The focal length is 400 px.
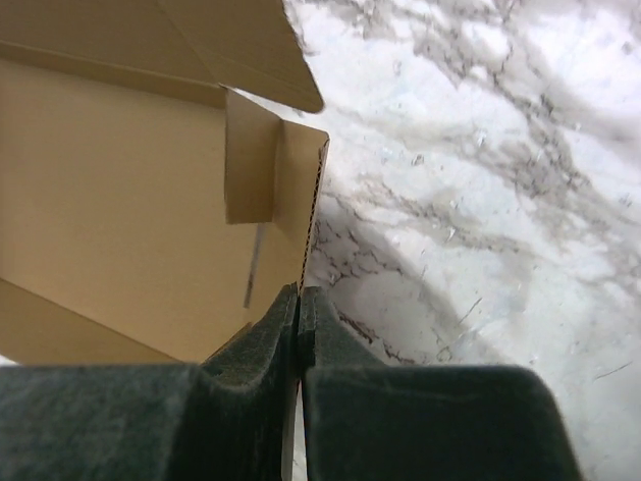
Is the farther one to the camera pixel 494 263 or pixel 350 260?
pixel 350 260

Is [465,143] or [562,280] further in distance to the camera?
[465,143]

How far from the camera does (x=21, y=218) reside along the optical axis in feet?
0.960

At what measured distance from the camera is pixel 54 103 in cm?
26.2

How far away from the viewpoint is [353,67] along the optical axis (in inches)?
12.72

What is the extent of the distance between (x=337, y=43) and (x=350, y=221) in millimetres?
154

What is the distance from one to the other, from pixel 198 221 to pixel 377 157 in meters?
0.139

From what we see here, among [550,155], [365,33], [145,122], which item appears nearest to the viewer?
[145,122]

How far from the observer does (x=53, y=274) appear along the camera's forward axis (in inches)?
11.48

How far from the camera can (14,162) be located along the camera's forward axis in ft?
0.935

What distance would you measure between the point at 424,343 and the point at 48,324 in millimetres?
260

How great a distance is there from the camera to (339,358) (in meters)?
0.081

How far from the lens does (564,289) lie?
0.245 m

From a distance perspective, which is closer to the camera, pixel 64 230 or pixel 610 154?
pixel 610 154

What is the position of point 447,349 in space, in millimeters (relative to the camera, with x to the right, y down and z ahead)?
(82, 70, 258)

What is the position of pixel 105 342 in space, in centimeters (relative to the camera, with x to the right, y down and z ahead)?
(-14.8, 7.0, 27.3)

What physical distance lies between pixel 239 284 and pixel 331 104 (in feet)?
0.547

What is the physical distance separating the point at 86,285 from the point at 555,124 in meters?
0.344

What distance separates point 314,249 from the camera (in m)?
0.300

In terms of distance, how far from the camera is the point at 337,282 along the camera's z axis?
0.288m

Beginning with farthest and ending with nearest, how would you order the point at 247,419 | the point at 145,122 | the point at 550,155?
the point at 550,155, the point at 145,122, the point at 247,419

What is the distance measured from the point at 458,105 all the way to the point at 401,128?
0.043 meters

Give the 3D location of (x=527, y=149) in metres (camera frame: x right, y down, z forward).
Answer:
(0.140, -0.062, 0.270)
